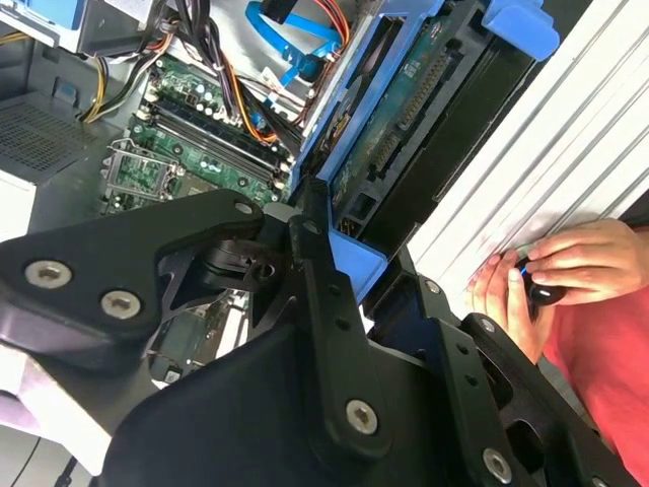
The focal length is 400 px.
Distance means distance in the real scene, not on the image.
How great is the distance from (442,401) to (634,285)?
0.481 meters

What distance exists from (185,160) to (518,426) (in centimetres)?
40.6

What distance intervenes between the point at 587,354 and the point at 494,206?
1.234 ft

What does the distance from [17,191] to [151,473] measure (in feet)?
1.066

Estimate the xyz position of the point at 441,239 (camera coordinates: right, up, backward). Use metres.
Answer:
(0.147, 0.002, -0.498)

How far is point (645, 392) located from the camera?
563 millimetres

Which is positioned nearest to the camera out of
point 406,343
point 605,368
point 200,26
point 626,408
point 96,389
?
point 96,389

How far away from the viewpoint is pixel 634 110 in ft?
1.371

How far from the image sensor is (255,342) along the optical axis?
77 mm

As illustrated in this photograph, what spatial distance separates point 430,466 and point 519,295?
444 mm

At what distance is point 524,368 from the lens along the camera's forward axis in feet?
0.341

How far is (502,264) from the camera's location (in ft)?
1.608

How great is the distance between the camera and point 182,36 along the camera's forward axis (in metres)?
0.371

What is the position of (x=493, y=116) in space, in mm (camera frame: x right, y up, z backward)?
(46, 34, -108)

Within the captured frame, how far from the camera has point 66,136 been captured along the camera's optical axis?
362 millimetres

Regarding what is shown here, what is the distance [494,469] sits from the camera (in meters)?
0.065

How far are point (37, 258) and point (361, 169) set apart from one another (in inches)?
3.55

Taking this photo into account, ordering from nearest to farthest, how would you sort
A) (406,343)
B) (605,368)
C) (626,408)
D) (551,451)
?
(551,451) → (406,343) → (626,408) → (605,368)

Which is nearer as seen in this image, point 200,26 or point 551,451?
point 551,451

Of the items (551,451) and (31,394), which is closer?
(31,394)

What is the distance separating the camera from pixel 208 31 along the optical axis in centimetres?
31.0

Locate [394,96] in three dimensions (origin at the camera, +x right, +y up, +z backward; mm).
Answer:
(22, 45, -124)

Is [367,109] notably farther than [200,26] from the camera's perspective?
No
